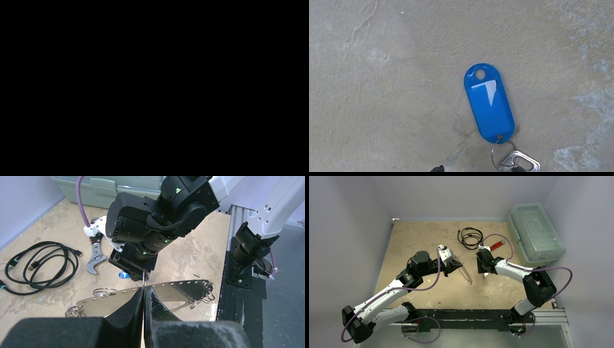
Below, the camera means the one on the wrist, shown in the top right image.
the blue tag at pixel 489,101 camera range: 0.163 m
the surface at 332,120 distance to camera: 0.179 m
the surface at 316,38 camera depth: 0.174 m
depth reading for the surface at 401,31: 0.170 m
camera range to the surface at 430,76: 0.172 m
